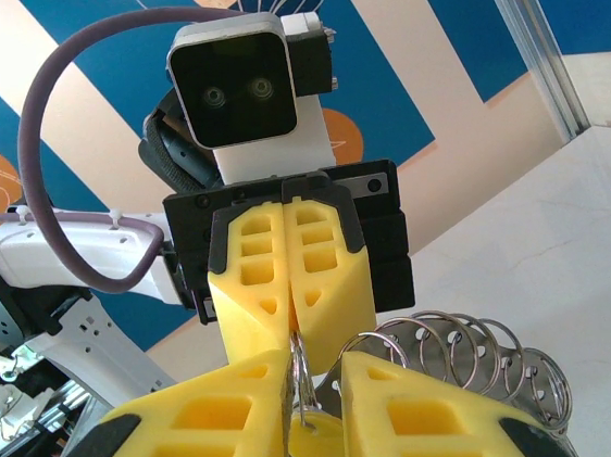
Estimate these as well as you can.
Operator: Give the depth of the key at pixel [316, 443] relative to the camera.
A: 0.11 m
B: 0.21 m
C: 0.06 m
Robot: A: 0.11 m
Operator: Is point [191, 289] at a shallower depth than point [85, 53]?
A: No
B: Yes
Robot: B: Yes
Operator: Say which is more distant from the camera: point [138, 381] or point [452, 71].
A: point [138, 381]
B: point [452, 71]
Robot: B: point [452, 71]
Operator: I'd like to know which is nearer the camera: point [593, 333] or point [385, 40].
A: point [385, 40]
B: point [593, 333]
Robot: B: point [593, 333]
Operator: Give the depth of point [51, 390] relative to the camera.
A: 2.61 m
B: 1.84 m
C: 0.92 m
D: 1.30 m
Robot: D: 1.30 m
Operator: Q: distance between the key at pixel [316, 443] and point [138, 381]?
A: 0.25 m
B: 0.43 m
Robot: B: 0.43 m
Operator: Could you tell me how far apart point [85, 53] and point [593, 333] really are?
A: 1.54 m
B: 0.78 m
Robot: B: 0.78 m
